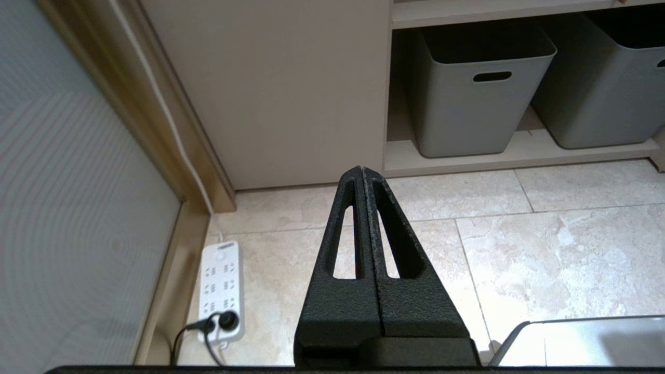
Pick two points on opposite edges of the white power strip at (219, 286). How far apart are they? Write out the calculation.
Real size: about 23.4 cm
Edge pixels: (218, 243), (222, 342)
Apparent size = sqrt((222 - 218)^2 + (342 - 243)^2) = 99 px
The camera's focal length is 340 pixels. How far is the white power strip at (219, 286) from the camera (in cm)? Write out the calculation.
Distance from the camera = focal length * real size / apparent size = 340 * 23.4 / 99 = 80.4 cm
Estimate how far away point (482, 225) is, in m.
0.847
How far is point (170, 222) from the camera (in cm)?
75.5
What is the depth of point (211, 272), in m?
0.785
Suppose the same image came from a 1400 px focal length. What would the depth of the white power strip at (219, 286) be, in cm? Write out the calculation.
Distance from the camera = focal length * real size / apparent size = 1400 * 23.4 / 99 = 330.9 cm
